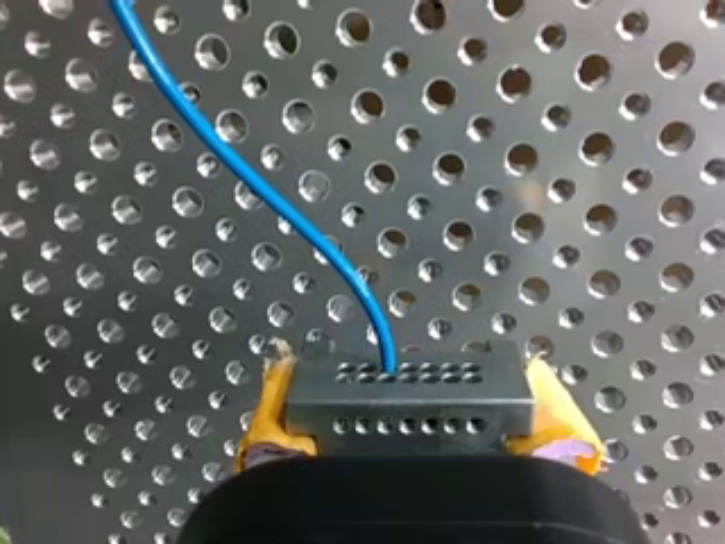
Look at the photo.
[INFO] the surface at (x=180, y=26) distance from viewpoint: 19 centimeters.
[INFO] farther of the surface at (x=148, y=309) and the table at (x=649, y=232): The surface at (x=148, y=309).
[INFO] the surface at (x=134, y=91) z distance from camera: 20 centimeters.
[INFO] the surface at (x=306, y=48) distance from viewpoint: 19 centimeters.
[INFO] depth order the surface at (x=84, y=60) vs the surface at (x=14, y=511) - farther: The surface at (x=14, y=511).
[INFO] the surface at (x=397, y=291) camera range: 21 centimeters.
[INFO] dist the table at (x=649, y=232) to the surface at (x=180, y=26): 14 centimeters.
